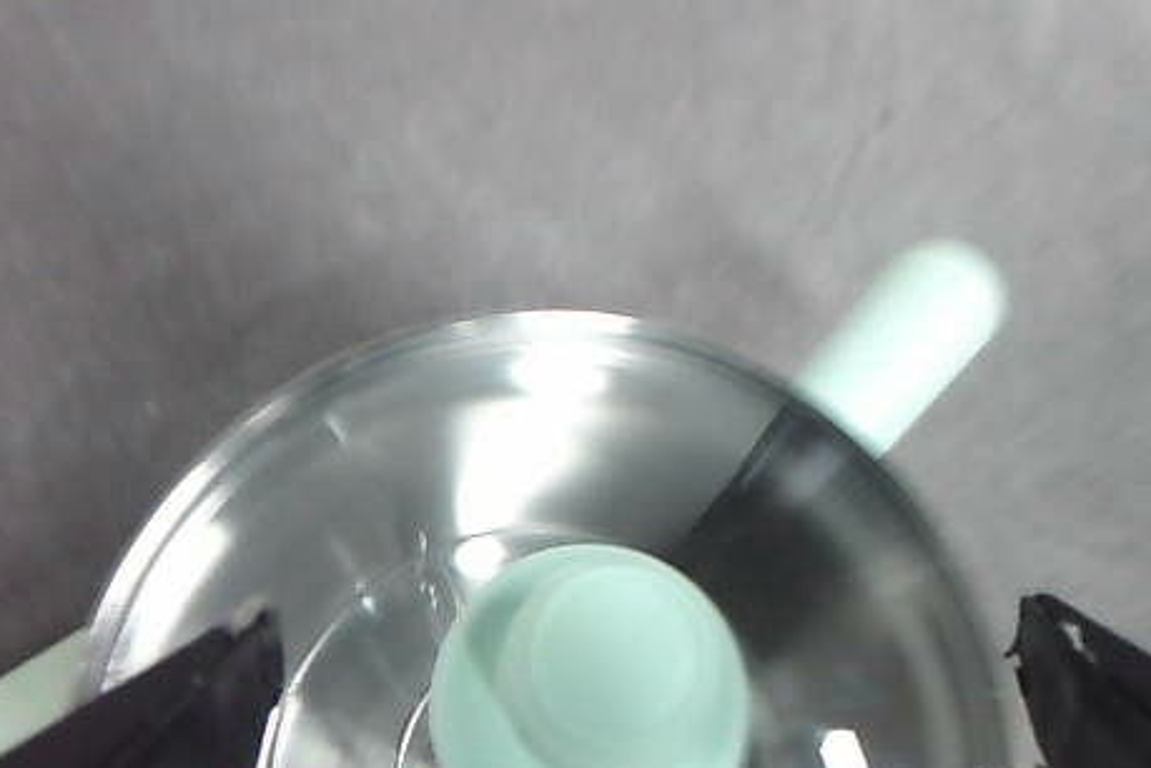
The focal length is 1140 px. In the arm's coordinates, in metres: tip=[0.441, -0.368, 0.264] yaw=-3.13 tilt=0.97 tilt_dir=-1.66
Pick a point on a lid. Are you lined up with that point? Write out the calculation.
Lid: pixel (394, 485)
Spot straight below the gripper: (614, 747)
Gap right in the picture ≈ -0.039 m
Gap up in the picture ≈ 0.062 m
Picture right, in the arm's axes = (cos(yaw), sin(yaw)) = (cos(-3.13), sin(-3.13)) = (-1.000, -0.012)
Picture up, in the arm's axes = (-sin(yaw), cos(yaw)) = (0.012, -1.000)
Move = gap right × picture right + gap up × picture up = -0.039 × (-1.000, -0.012) + 0.062 × (0.012, -1.000) = (0.040, -0.062) m
Goal = tip + move = (0.441, -0.368) + (0.040, -0.062) = (0.481, -0.430) m
Length of the move = √(0.040² + (-0.062)²) = 0.074 m
Lined up (within 0.02 m)? 0.074 ≥ 0.02, so no
